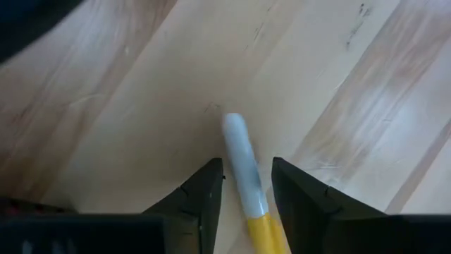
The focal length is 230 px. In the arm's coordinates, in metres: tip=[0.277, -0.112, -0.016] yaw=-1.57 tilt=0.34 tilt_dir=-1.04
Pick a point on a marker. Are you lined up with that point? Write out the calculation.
Marker: at (243, 169)
Spot straight below the gripper: (248, 169)
Error right in the picture: about -0.005 m
Error up in the picture: about 0.002 m
Picture right, in the arm's axes = (cos(yaw), sin(yaw)) = (cos(-1.57), sin(-1.57)) = (0.001, -1.000)
Picture up, in the arm's axes = (-sin(yaw), cos(yaw)) = (1.000, 0.001)
Move = error right * picture right + error up * picture up = -0.005 * (0.001, -1.000) + 0.002 * (1.000, 0.001) = (0.002, 0.005) m
Target = tip + move = (0.277, -0.112) + (0.002, 0.005) = (0.279, -0.107) m
Length of the move = sqrt(0.002^2 + 0.005^2) = 0.005 m
Lined up (within 0.02 m)? 0.005 < 0.02, so yes
